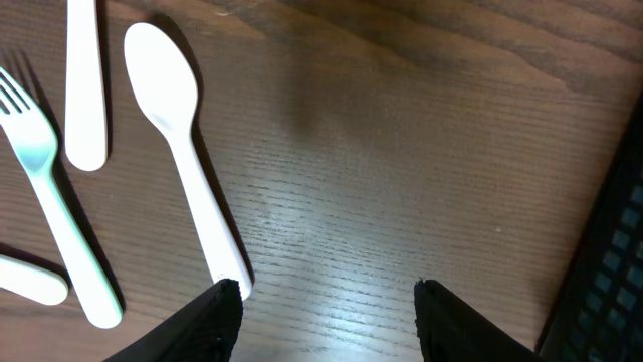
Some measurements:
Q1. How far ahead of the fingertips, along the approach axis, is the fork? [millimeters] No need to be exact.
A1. 101 mm

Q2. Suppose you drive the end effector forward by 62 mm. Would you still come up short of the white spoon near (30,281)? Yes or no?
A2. yes

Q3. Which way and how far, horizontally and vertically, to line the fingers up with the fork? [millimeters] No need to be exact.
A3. 162 mm to the left, then 23 mm up

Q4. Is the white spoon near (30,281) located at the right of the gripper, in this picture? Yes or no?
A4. no

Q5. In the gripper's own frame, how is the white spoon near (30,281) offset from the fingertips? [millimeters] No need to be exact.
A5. 181 mm to the left, then 71 mm down, then 81 mm forward

